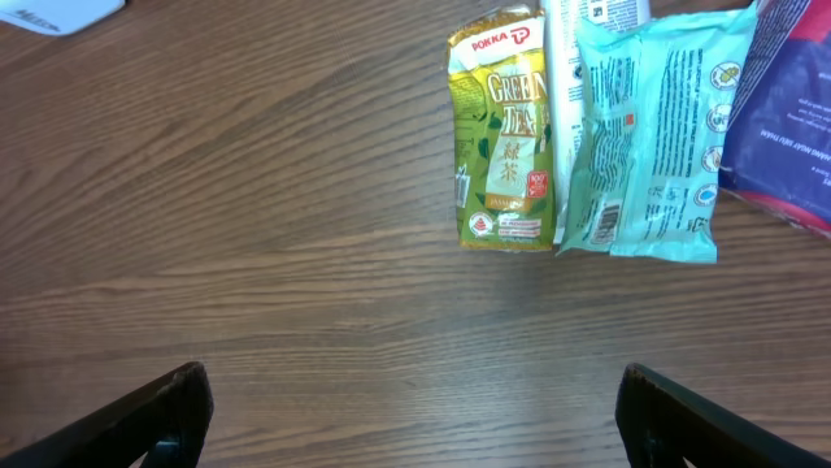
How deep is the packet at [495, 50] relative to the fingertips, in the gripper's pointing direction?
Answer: ~16.2 cm
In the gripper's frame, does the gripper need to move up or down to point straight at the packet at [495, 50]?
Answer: up
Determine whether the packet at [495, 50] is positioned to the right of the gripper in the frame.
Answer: yes
